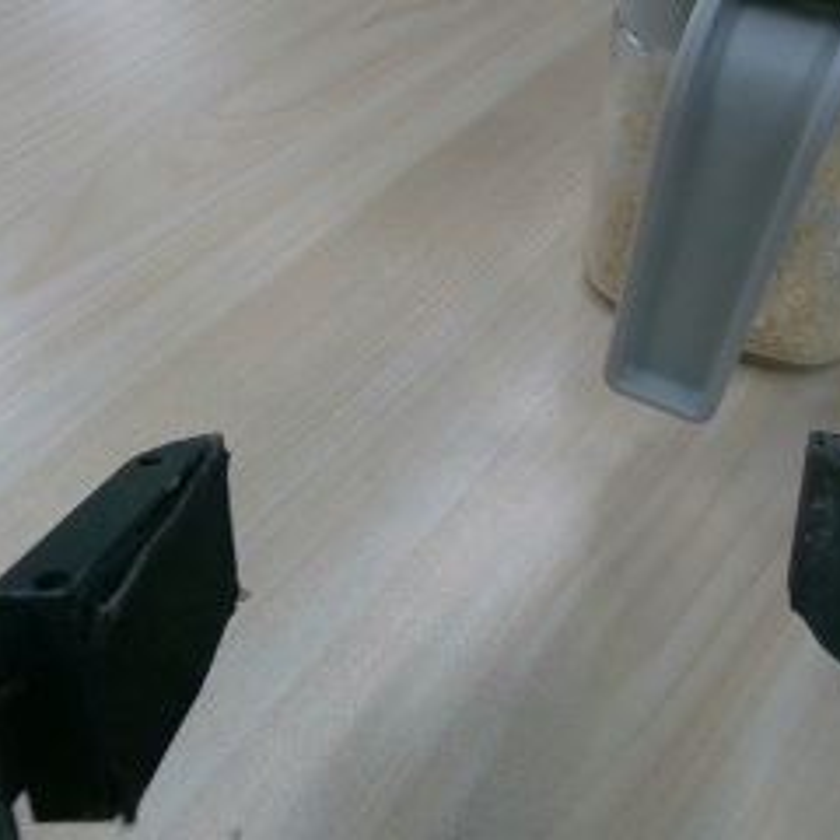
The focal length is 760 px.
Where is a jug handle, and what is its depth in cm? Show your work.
Position in the image: (768, 61)
Edges: (657, 156), (792, 214)
Span in pixels = √((792 − 657)² + (214 − 156)²) = 147 px
Physical span ≈ 2.1 cm
Depth = focal length × physical span / span in pixels = 760 × 2.1 / 147 = 10.9 cm
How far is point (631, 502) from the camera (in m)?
0.159
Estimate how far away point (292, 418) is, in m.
0.174
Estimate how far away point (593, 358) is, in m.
0.182
